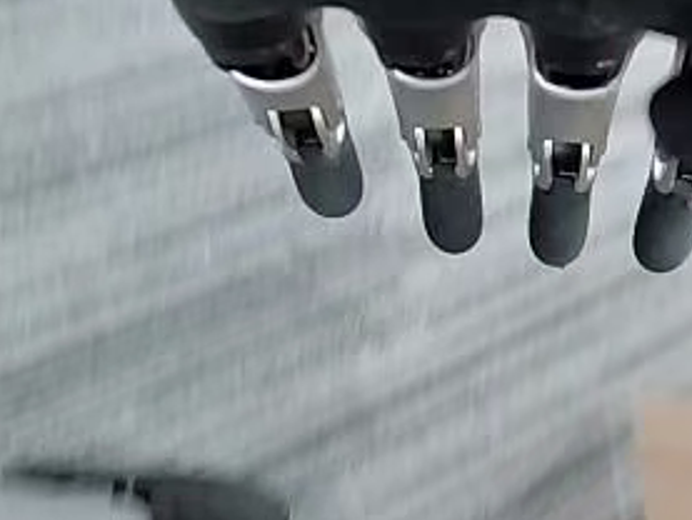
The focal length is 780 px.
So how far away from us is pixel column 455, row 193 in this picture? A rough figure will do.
~18 centimetres.
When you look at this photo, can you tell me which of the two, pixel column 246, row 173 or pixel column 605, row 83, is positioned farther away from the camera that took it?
Pixel column 246, row 173.
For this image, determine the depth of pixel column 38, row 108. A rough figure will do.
~60 centimetres.
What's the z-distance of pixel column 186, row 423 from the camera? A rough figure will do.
~58 centimetres.
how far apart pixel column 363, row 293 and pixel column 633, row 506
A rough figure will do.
~31 centimetres.
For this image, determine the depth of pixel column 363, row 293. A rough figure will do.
~63 centimetres.
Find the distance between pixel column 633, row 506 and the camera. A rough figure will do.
~65 centimetres.
